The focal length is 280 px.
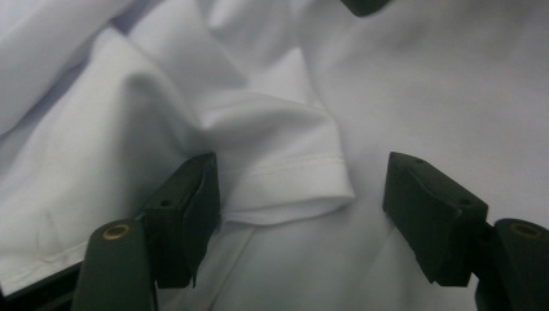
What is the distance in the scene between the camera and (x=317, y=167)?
0.096 m

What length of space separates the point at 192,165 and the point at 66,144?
0.046 m

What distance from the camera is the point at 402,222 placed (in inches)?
3.33

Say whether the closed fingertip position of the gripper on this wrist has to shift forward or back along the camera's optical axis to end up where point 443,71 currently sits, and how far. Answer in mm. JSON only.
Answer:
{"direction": "forward", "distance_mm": 21}

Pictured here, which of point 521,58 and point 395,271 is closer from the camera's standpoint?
point 395,271

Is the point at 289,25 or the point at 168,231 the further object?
the point at 289,25

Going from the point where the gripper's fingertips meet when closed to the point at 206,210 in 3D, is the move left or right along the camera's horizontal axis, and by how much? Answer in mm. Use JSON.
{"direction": "left", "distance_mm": 31}

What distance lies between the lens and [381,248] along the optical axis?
0.095 metres

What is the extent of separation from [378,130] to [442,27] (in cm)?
7.1

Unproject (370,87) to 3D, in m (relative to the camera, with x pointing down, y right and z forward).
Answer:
(-0.032, 0.047, 0.134)

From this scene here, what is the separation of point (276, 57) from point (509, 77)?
11.0 cm

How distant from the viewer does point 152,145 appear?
10.0cm

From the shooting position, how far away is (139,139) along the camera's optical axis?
9.7 centimetres

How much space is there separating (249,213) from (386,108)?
8.0 cm

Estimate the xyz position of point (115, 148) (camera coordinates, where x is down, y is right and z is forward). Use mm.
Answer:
(-2, -53, 93)

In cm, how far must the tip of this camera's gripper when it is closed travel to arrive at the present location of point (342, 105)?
3.5

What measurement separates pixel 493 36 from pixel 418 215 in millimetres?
123

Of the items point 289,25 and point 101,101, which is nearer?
point 101,101

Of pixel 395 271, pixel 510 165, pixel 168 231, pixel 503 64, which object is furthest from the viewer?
pixel 503 64

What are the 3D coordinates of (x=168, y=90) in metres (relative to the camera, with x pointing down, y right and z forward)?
(-0.023, -0.038, 0.100)

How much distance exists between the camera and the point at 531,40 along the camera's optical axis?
0.139 meters

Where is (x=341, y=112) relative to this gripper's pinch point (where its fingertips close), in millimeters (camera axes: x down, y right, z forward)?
(-25, 18, 7)

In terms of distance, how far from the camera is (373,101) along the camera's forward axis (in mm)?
131

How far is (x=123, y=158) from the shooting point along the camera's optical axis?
94 millimetres

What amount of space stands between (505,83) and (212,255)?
5.85 inches

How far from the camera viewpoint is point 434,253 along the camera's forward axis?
7.1cm

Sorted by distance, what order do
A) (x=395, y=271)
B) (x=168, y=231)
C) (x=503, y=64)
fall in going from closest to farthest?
1. (x=168, y=231)
2. (x=395, y=271)
3. (x=503, y=64)
